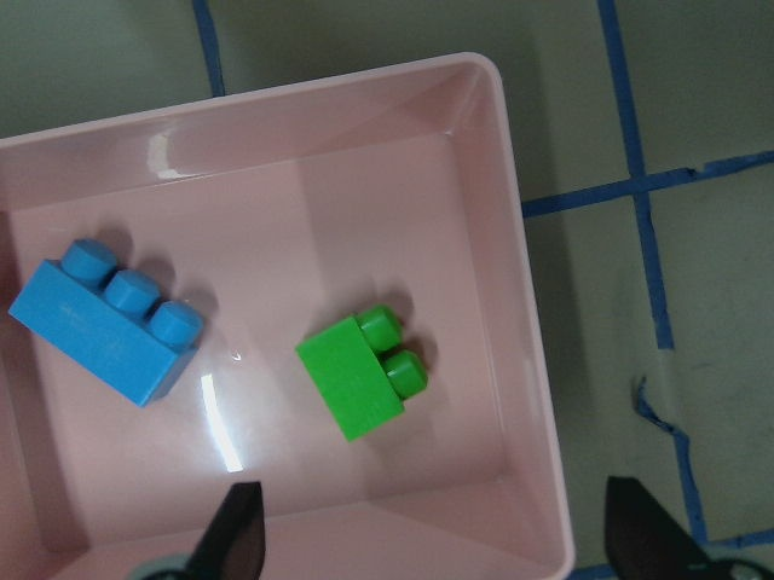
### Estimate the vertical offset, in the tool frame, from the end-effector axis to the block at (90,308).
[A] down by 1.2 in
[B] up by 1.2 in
B

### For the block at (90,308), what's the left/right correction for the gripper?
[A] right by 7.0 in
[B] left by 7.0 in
B

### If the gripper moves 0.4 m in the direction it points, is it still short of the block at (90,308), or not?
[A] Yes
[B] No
B

